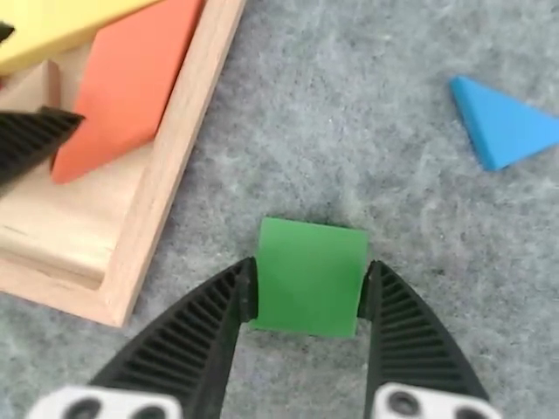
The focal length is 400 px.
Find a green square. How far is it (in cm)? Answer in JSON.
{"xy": [310, 274], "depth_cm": 12.9}
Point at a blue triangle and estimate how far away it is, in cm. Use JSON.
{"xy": [507, 126], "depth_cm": 13.6}
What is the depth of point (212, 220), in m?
0.138
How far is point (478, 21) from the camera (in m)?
0.143
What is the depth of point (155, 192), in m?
0.128
